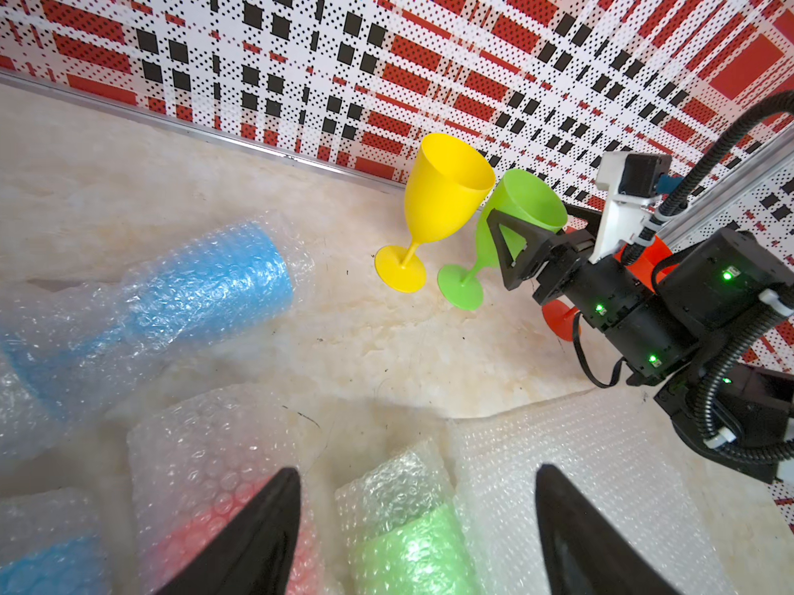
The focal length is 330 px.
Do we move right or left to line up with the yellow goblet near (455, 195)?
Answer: Right.
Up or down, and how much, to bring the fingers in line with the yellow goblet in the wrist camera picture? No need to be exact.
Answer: Up 23 millimeters.
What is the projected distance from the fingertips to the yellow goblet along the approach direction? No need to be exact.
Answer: 263 millimeters.
